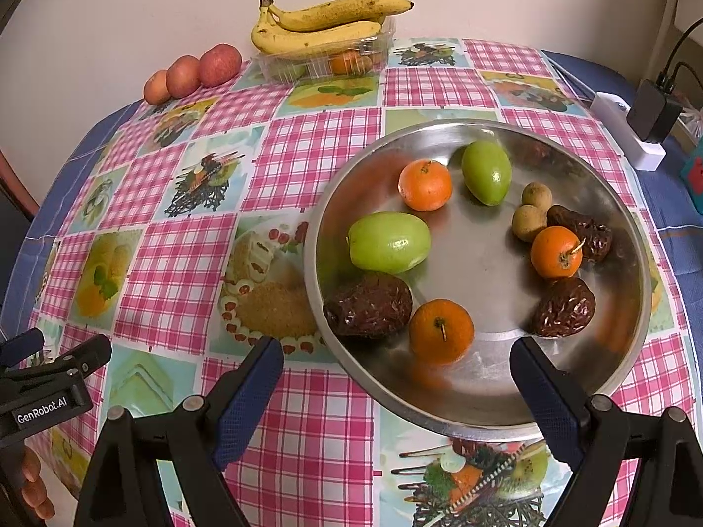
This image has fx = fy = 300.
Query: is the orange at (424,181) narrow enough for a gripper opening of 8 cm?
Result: Yes.
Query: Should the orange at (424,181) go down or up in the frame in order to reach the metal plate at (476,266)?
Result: Down.
